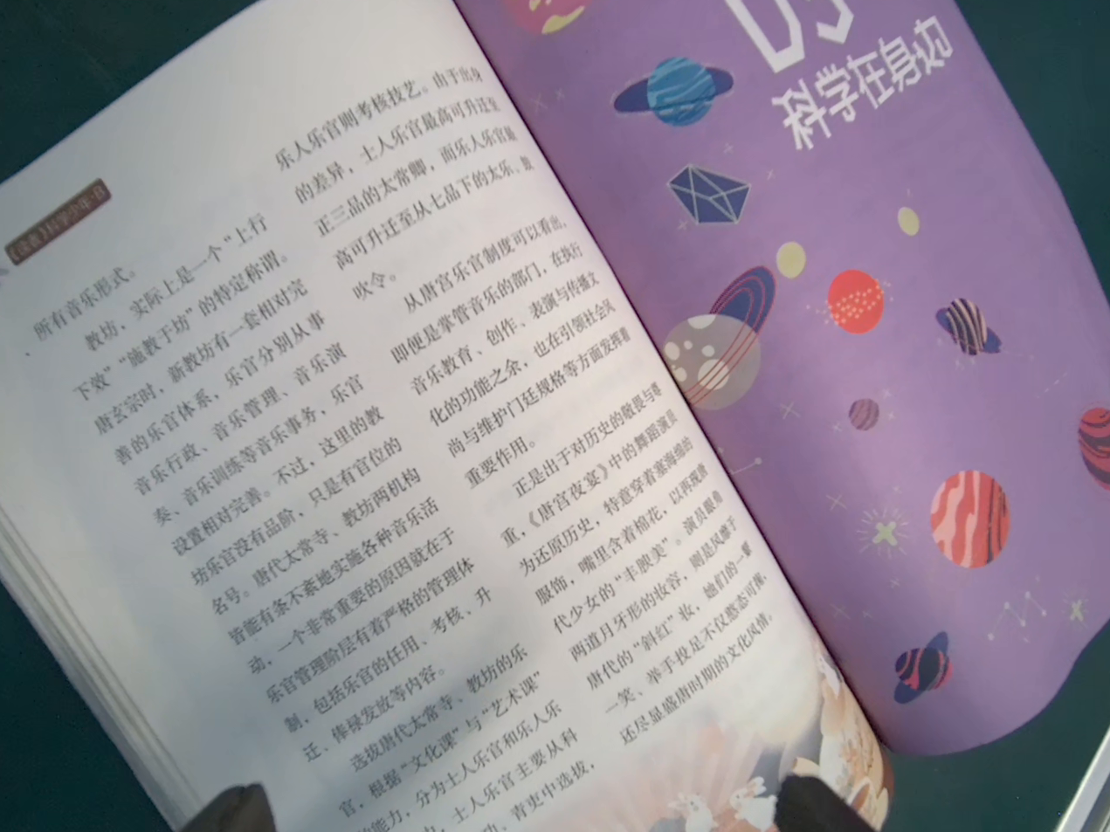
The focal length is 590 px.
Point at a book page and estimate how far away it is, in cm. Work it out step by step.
Pixel: (294, 378)
Edge pixels: (101, 712), (671, 379)
Size in pixels = √((671 − 101)² + (712 − 379)²) = 660 px
Real size ≈ 16.3 cm
Distance = focal length × real size / size in pixels = 590 × 16.3 / 660 = 14.6 cm
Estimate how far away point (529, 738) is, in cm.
14.9
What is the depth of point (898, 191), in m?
0.167
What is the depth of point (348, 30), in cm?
14.6
